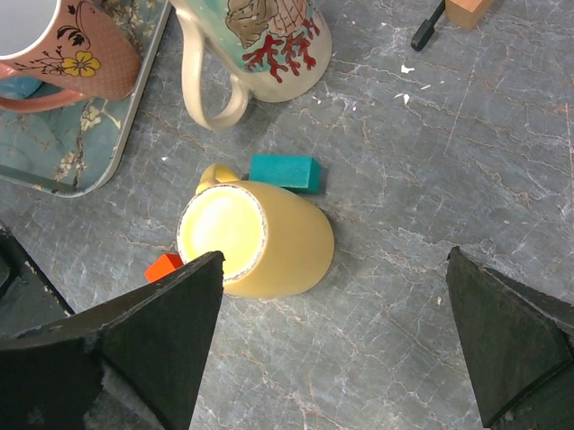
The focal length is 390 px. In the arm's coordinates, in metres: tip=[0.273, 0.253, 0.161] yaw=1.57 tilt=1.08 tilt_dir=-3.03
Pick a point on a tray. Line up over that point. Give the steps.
Tray: pixel (52, 150)
Spot straight below the gripper: (380, 272)
Error right in the picture ~ -0.320 m
Error up in the picture ~ 0.122 m
Picture right, in the arm's axes = (cos(yaw), sin(yaw)) = (cos(1.57), sin(1.57)) = (0.001, 1.000)
Picture up, in the arm's axes = (-sin(yaw), cos(yaw)) = (-1.000, 0.001)
Move = error right * picture right + error up * picture up = -0.320 * (0.001, 1.000) + 0.122 * (-1.000, 0.001) = (-0.122, -0.320) m
Target = tip + move = (0.273, 0.253) + (-0.122, -0.320) = (0.151, -0.067) m
Length of the move = sqrt((-0.122)**2 + (-0.320)**2) = 0.342 m
Lined up to begin with (within 0.02 m)? 0.342 >= 0.02, so no
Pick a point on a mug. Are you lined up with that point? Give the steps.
Mug: pixel (249, 220)
Spot straight below the gripper: (380, 272)
Error right in the picture ~ -0.060 m
Error up in the picture ~ 0.025 m
Picture right, in the arm's axes = (cos(yaw), sin(yaw)) = (cos(1.57), sin(1.57)) = (0.001, 1.000)
Picture up, in the arm's axes = (-sin(yaw), cos(yaw)) = (-1.000, 0.001)
Move = error right * picture right + error up * picture up = -0.060 * (0.001, 1.000) + 0.025 * (-1.000, 0.001) = (-0.025, -0.060) m
Target = tip + move = (0.273, 0.253) + (-0.025, -0.060) = (0.248, 0.193) m
Length of the move = sqrt((-0.025)**2 + (-0.060)**2) = 0.065 m
Lined up (within 0.02 m)? 0.065 >= 0.02, so no
